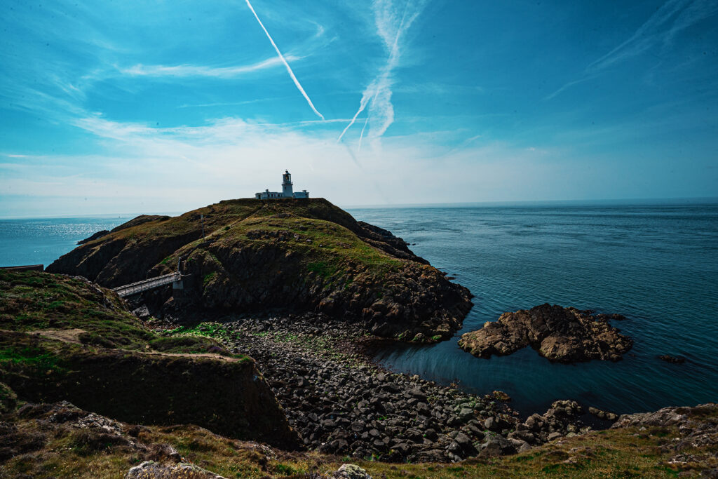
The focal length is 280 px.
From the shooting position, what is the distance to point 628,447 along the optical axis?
17.9 m

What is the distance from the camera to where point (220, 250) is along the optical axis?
5828 cm

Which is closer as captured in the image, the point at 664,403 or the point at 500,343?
the point at 664,403

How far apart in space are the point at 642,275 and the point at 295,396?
247 feet

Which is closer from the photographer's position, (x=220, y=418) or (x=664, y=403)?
(x=220, y=418)

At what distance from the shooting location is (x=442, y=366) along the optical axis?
32.2 m

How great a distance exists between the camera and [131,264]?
64.4 m

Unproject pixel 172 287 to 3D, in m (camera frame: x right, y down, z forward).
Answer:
(-33.97, 8.83, 51.59)

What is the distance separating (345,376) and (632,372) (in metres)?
30.3

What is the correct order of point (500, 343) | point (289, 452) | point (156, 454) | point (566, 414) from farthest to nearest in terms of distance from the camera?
1. point (500, 343)
2. point (566, 414)
3. point (289, 452)
4. point (156, 454)

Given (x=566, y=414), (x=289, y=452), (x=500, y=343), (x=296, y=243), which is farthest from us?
(x=296, y=243)

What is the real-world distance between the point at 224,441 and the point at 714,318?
62.3 m

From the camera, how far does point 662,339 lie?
35625 mm

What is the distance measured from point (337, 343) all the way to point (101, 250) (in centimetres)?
7128

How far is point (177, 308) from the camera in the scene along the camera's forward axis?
4884 centimetres

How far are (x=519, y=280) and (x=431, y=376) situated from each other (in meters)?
42.0

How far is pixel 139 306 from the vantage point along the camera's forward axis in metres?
50.2

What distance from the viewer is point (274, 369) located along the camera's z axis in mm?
29750

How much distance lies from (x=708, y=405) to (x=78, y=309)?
2092 inches

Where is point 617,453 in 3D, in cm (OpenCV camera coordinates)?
(1578, 1306, 1727)

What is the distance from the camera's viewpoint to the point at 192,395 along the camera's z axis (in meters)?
18.0

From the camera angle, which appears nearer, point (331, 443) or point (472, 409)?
point (331, 443)

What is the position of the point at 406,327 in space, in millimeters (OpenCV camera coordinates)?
(6784, 12663, 40531)
